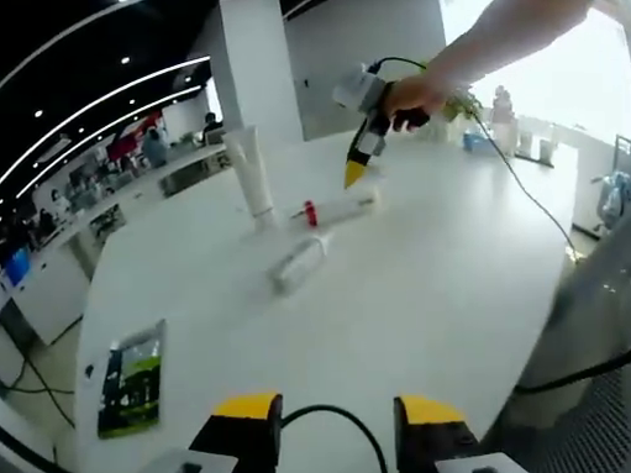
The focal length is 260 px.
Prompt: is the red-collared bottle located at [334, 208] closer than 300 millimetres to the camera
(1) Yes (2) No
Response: 2

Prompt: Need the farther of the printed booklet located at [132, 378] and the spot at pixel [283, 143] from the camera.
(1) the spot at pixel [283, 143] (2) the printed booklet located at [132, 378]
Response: 1

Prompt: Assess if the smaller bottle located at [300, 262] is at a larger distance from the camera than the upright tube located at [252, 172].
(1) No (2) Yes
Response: 1

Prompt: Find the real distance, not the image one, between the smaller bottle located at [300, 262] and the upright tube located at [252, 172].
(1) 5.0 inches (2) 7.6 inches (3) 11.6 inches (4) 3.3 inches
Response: 2

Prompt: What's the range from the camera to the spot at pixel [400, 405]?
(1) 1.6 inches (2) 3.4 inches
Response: 2

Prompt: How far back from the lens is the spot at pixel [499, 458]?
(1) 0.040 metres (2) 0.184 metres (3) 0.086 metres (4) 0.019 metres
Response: 1

